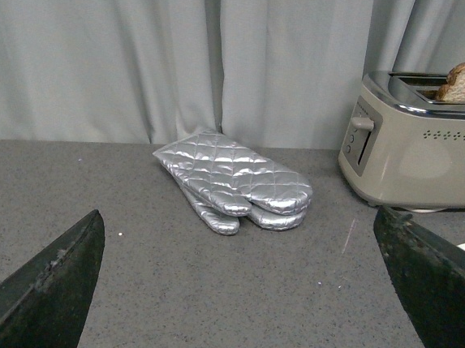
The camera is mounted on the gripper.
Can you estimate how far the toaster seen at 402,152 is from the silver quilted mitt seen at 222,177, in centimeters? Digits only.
27.5
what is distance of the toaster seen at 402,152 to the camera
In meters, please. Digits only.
0.471
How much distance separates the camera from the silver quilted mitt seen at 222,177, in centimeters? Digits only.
55.1
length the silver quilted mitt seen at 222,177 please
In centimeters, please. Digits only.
28.1
